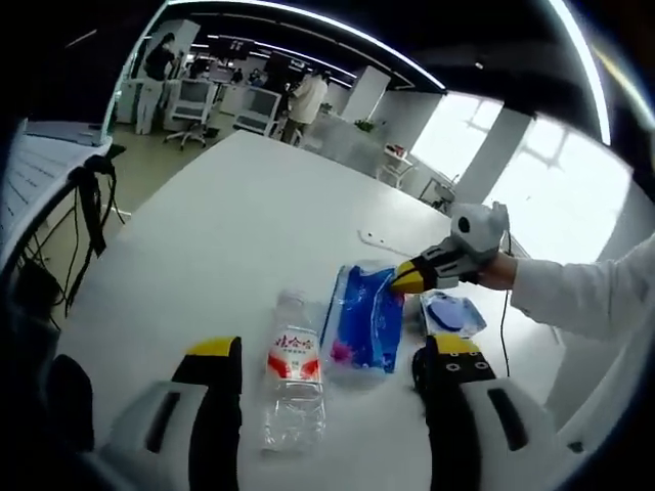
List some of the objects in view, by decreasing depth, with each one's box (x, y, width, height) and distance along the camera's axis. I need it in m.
1. green potted plant: [354, 120, 21, 13]; 3.226 m
2. office chair: [233, 87, 48, 50]; 2.016 m
3. office chair: [164, 79, 53, 71]; 1.710 m
4. clear plastic bottle: [263, 292, 62, 160]; 0.137 m

